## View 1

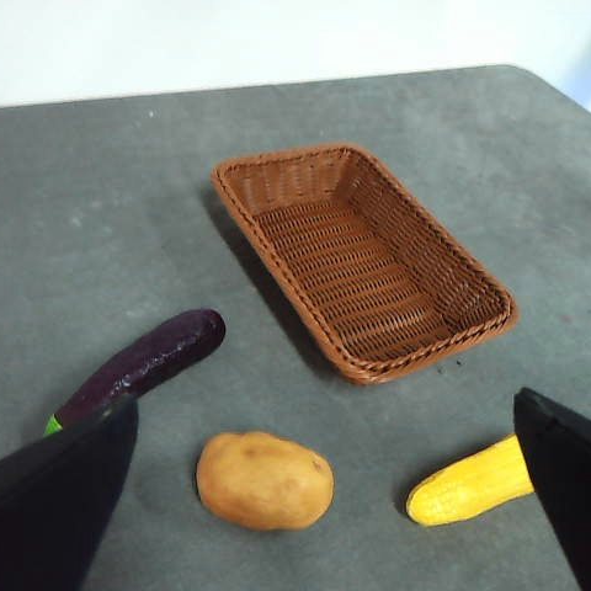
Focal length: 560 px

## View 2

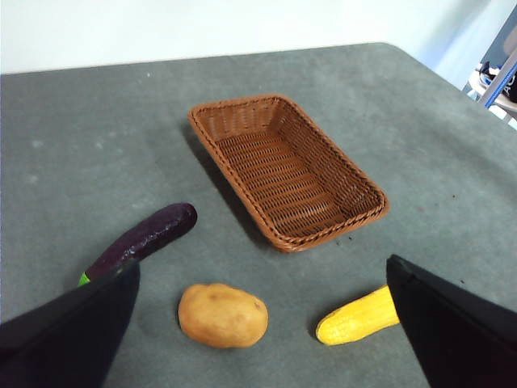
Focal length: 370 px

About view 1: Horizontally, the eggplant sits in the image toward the left.
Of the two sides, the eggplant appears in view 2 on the left.
